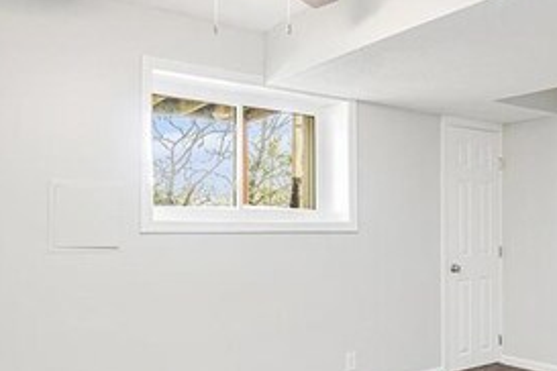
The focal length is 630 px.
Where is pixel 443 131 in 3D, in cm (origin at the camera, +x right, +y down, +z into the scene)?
(132, -43, 489)

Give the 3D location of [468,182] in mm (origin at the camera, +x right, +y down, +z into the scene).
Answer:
(1567, -28, 4995)

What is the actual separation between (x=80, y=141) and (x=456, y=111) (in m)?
2.64

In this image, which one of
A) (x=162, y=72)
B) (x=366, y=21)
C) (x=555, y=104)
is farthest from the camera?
(x=555, y=104)

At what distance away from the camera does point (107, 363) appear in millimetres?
3559

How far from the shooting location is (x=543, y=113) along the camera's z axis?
4666mm

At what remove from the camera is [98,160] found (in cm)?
365

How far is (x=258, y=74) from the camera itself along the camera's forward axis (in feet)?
13.6

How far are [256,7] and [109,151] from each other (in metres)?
1.14

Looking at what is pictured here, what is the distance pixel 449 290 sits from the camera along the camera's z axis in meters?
4.80

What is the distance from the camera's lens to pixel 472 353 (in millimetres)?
4884

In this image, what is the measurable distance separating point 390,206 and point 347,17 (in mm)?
1672

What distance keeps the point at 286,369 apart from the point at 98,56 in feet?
7.06

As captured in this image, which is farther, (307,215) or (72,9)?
(307,215)

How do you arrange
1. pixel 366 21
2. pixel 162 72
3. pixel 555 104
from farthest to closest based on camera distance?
pixel 555 104, pixel 162 72, pixel 366 21

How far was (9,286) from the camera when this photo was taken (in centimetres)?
337

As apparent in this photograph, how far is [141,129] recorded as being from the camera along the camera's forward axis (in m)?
3.76

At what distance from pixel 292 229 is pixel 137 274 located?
1.01m

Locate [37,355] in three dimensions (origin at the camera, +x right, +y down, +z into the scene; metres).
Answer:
(-1.19, 0.88, 3.41)

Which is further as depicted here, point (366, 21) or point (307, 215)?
point (307, 215)

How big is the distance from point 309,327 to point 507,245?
2025mm

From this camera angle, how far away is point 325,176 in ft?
14.9
